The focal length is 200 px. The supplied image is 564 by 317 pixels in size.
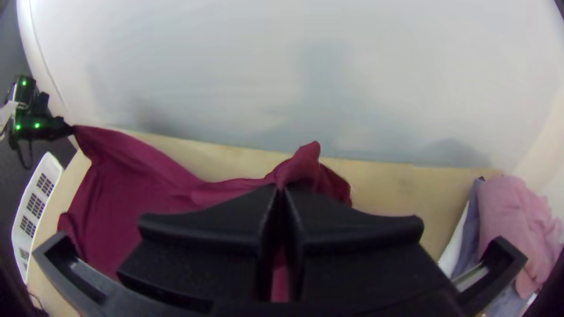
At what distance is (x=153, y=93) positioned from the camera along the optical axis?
36.2cm

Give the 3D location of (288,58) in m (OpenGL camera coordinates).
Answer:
(0.009, 0.110, -0.277)

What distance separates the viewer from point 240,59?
28.9cm

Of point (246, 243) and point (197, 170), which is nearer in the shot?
point (246, 243)

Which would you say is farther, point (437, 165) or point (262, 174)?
point (437, 165)

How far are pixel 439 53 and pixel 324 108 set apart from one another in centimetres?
21.5

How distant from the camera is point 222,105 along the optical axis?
1.175 ft

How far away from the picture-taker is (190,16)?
244mm

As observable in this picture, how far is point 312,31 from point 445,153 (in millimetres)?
383

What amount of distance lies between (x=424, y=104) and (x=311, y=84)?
20.0 cm

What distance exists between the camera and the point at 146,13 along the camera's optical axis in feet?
0.78

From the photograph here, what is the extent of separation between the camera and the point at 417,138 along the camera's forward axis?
332mm

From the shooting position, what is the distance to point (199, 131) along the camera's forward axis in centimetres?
41.6

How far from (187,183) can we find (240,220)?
0.895 feet

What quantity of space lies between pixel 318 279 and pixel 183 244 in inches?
1.18

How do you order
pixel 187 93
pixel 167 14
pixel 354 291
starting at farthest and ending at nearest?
pixel 187 93
pixel 167 14
pixel 354 291

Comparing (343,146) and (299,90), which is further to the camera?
(343,146)

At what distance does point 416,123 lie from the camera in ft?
1.02

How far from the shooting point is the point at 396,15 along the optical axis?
20.0 centimetres

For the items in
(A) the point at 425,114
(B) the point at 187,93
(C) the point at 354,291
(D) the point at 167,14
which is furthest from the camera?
(B) the point at 187,93

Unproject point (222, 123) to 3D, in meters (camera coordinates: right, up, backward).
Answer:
(-0.118, 0.022, -0.388)

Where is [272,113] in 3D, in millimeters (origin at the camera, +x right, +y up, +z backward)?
(-18, 37, -352)

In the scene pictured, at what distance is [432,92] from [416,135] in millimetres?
98
